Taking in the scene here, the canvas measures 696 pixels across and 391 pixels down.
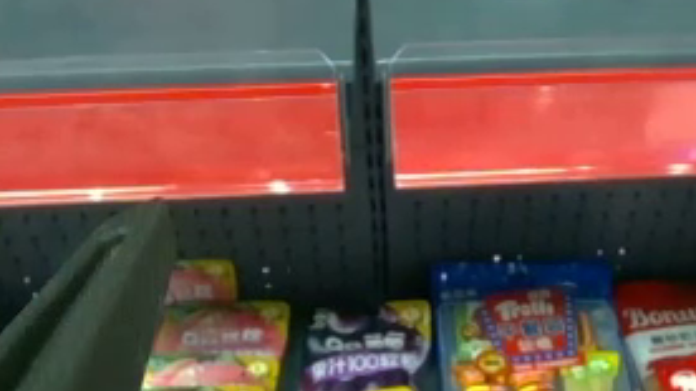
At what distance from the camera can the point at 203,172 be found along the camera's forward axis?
307 mm

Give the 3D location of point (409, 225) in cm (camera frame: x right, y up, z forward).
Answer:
(5.9, -2.9, 74.6)

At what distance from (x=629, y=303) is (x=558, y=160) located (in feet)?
1.506

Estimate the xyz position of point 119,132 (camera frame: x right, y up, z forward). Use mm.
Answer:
(-81, 22, 307)

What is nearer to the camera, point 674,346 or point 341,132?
point 341,132

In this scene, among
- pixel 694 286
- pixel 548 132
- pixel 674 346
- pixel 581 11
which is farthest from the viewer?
pixel 694 286

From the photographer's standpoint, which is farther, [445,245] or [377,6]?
[445,245]

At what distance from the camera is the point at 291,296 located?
2.547 ft

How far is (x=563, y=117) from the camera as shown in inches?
11.67

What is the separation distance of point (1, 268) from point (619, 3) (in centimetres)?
67.5

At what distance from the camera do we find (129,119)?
1.005ft

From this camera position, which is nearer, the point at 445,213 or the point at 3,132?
the point at 3,132

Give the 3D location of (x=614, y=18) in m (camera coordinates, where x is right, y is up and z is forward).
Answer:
(0.106, 0.070, 0.321)

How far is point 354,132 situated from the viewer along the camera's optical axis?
12.18 inches

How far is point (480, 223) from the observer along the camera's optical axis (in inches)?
29.32

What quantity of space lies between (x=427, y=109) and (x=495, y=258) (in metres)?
0.483

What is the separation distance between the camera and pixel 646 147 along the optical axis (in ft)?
0.975

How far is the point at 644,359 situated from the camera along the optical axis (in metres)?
0.652

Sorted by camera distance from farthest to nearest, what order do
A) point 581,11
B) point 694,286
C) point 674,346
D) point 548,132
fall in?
point 694,286 > point 674,346 > point 581,11 > point 548,132

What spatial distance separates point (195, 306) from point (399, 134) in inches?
19.16

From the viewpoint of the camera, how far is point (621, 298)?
717mm

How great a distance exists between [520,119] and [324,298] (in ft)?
1.648

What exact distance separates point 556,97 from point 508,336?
1.347 feet
